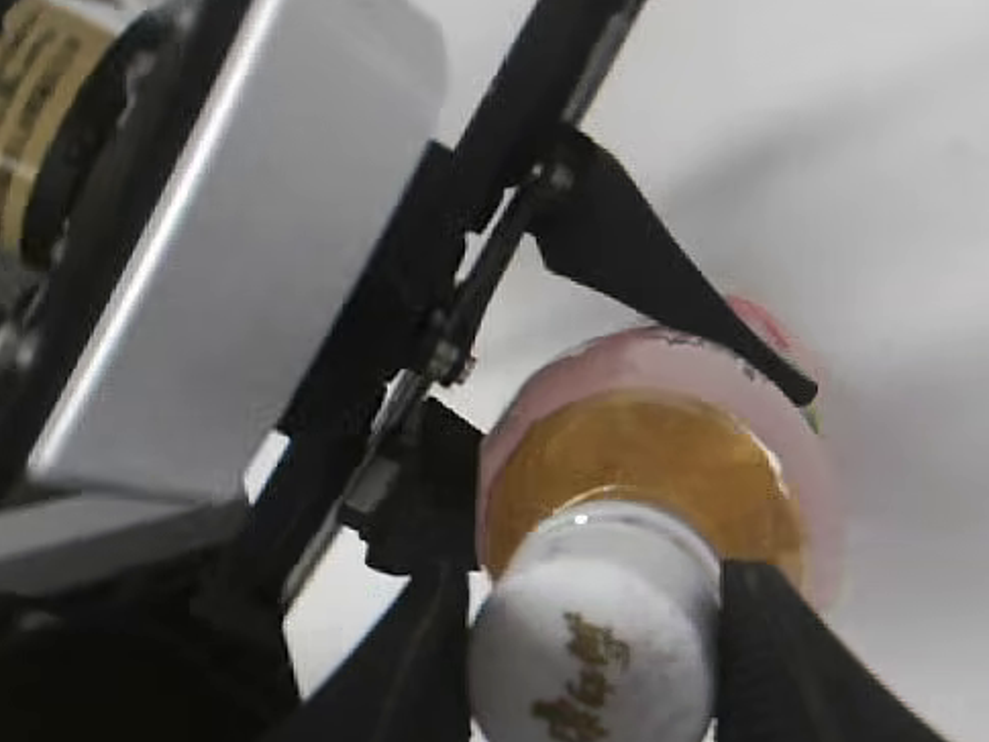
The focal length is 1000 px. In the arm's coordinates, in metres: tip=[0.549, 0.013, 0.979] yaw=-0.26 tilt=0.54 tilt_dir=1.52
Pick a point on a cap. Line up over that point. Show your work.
Cap: at (592, 651)
Spot straight below the gripper: (598, 639)
Gap right in the picture ≈ 0.000 m
Gap up in the picture ≈ 0.000 m
Picture right, in the arm's axes = (cos(yaw), sin(yaw)) = (cos(-0.26), sin(-0.26)) = (0.966, -0.257)
Picture up, in the arm's axes = (-sin(yaw), cos(yaw)) = (0.257, 0.966)
Move = gap right × picture right + gap up × picture up = 0.000 × (0.966, -0.257) + 0.000 × (0.257, 0.966) = (0.000, 0.000) m
Target = tip + move = (0.549, 0.013) + (0.000, 0.000) = (0.549, 0.013) m
Length of the move = √(0.000² + 0.000²) = 0.000 m
Lined up before the move (within 0.02 m)? 0.000 < 0.02, so yes
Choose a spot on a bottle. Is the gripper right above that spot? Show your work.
Bottle: at (647, 461)
Spot straight below the gripper: (598, 639)
Gap right in the picture ≈ 0.004 m
Gap up in the picture ≈ 0.024 m
Picture right, in the arm's axes = (cos(yaw), sin(yaw)) = (cos(-0.26), sin(-0.26)) = (0.966, -0.257)
Picture up, in the arm's axes = (-sin(yaw), cos(yaw)) = (0.257, 0.966)
Move = gap right × picture right + gap up × picture up = 0.004 × (0.966, -0.257) + 0.024 × (0.257, 0.966) = (0.010, 0.022) m
Target = tip + move = (0.549, 0.013) + (0.010, 0.022) = (0.559, 0.035) m
Length of the move = √(0.010² + 0.022²) = 0.024 m
Lined up (within 0.02 m)? 0.024 ≥ 0.02, so no
